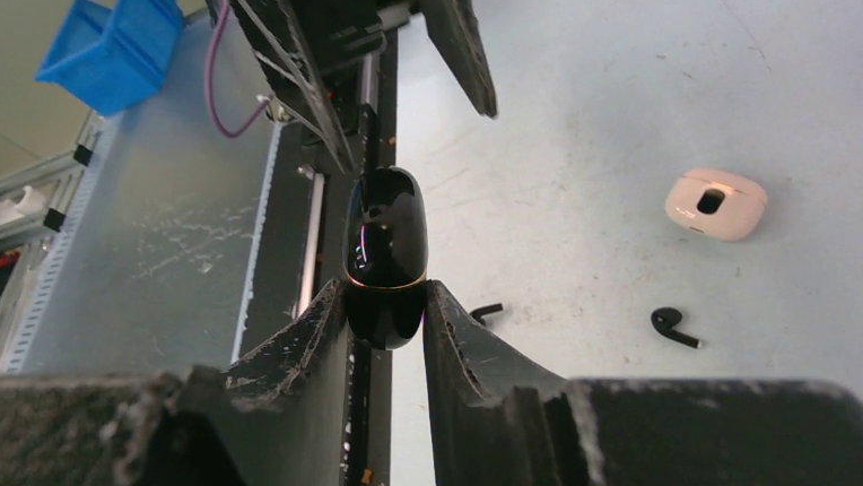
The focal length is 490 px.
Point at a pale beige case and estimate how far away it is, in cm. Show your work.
Location: (714, 199)
Endpoints: (705, 234), (726, 172)
Apparent span = √((726 - 705)² + (234 - 172)²) = 65 px
True span ≈ 4.4 cm
Depth = focal length · true span / apparent span = 490 · 4.4 / 65 = 33.2 cm
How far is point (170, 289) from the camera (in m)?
0.534
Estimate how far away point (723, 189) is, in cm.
31.1
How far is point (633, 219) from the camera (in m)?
0.352
